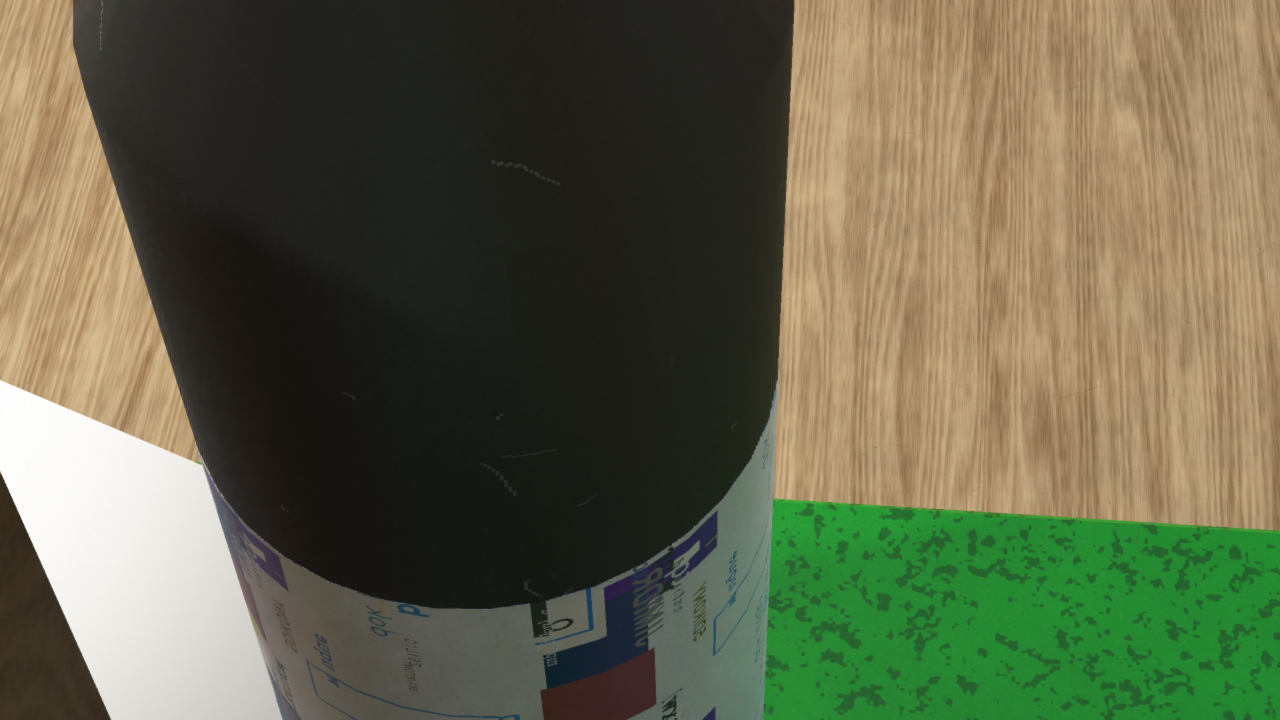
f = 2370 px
> I need to know which of pixel [997, 88] and pixel [213, 45] is farther from the camera. Answer in a sentence.
Depth comparison of pixel [997, 88] and pixel [213, 45]: the farther is pixel [997, 88].
> Looking at this photo, would you say pixel [304, 7] is nearer to the camera than pixel [1266, 83]? Return a boolean.
true
> How far off is pixel [307, 667] from whoever took this picture? Answer in a sentence.
In this image, the depth of pixel [307, 667] is roughly 36.2 centimetres.
> Between pixel [304, 7] and pixel [714, 657], what's the distance? Answer in a sentence.
The direct distance between pixel [304, 7] and pixel [714, 657] works out to 15.4 centimetres.
